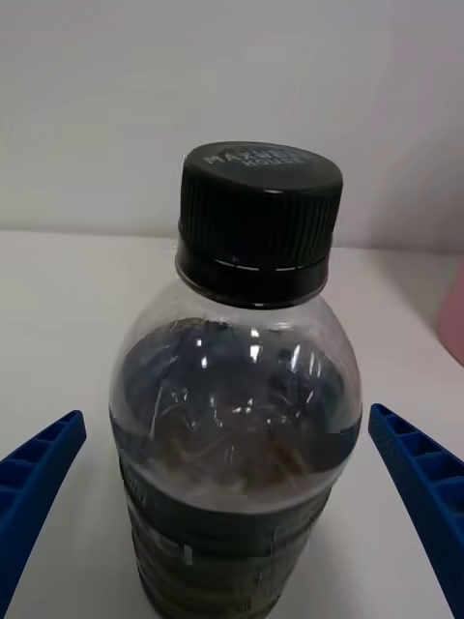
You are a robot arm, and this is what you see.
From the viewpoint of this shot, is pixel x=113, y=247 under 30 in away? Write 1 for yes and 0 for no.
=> 1
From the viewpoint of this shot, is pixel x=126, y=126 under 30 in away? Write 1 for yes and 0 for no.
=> 1
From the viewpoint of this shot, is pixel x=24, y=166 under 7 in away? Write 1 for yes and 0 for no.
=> 0
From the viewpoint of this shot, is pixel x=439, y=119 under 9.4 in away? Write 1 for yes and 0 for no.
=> 0
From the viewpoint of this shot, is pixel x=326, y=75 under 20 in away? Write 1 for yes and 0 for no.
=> 1
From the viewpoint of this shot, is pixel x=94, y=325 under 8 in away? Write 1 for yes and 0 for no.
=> 0
